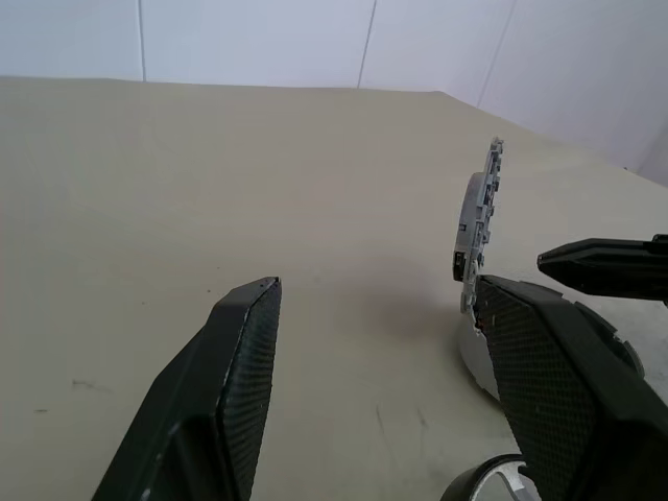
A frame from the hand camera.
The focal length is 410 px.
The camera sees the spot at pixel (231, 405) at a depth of 6.3 centimeters.
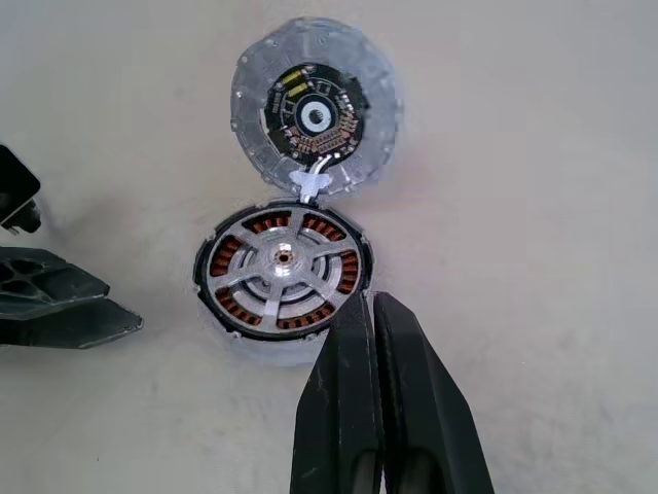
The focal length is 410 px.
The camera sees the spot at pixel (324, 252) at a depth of 21.5 centimeters.
